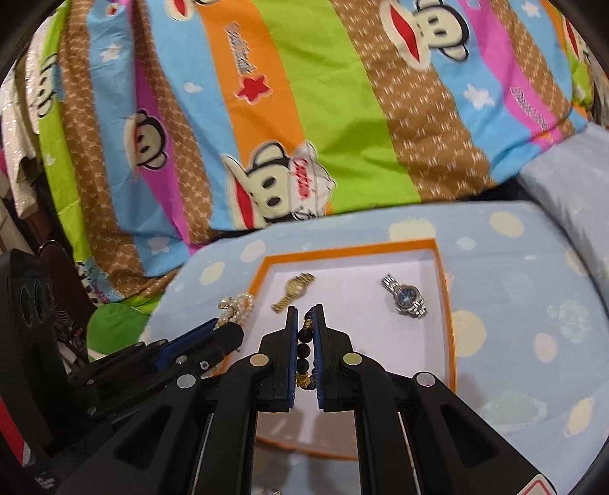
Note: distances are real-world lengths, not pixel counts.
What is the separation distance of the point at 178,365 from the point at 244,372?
53mm

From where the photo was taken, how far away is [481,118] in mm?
276

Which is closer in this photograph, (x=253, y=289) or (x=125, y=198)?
(x=253, y=289)

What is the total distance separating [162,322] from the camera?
0.335 m

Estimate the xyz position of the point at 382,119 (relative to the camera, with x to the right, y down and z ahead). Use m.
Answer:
(0.129, -0.231, 0.334)

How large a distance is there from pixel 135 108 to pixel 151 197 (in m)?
0.251

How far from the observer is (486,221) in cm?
24.1

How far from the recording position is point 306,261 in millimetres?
289

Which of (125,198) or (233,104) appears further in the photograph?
(125,198)

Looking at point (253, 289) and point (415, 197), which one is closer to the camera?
point (253, 289)

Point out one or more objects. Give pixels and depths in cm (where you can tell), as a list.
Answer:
- light blue pillow [571,198]
- tray [444,306]: 18.0 cm
- black bead bracelet [303,350]

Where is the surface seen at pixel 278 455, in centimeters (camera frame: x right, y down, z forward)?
(-2.3, 16.5, 14.4)

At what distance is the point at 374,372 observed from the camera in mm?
72

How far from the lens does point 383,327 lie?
0.206 m

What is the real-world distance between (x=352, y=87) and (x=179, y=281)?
0.481m

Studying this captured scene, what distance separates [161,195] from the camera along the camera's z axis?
1.755ft

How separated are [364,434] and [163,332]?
0.368 metres

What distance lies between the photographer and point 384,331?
0.664 ft
